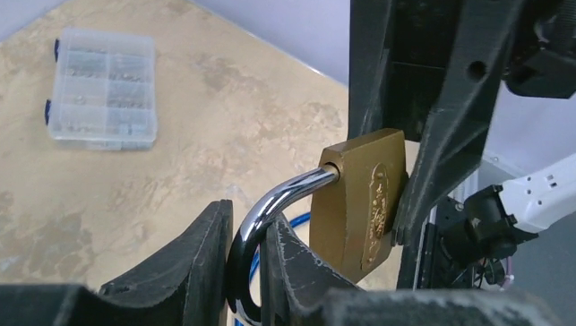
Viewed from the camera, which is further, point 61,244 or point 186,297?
point 61,244

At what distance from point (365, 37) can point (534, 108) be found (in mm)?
709

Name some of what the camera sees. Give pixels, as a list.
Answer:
- clear plastic compartmented parts box (103,90)

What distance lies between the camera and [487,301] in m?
0.034

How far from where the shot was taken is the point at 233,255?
0.115 m

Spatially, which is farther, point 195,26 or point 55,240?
point 195,26

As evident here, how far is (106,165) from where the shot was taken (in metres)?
0.516

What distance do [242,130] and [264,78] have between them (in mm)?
140

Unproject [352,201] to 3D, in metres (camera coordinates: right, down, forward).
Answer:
(0.025, 0.015, 0.152)

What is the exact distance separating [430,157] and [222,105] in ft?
1.698

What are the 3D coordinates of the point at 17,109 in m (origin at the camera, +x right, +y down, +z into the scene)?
(-0.376, -0.074, 0.508)

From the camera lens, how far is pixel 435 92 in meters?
0.194

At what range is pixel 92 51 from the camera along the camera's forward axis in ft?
1.834

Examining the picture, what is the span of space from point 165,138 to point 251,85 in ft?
0.664

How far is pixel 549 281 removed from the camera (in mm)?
705

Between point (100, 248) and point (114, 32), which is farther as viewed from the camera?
point (114, 32)

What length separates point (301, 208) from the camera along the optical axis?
59.9 cm

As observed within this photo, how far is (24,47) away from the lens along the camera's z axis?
22.21 inches
